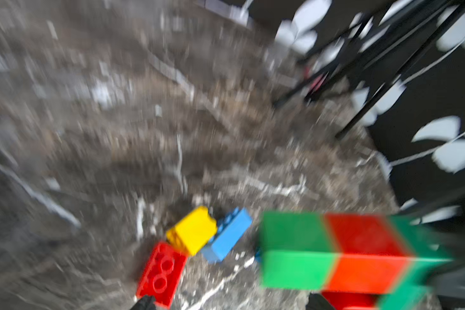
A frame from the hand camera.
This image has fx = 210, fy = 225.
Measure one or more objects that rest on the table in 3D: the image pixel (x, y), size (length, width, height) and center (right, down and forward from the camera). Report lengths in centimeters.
1. yellow toy brick: [194, 231], [4.4, 3.3, 3.2], [-4.6, 8.1, 22.7] cm

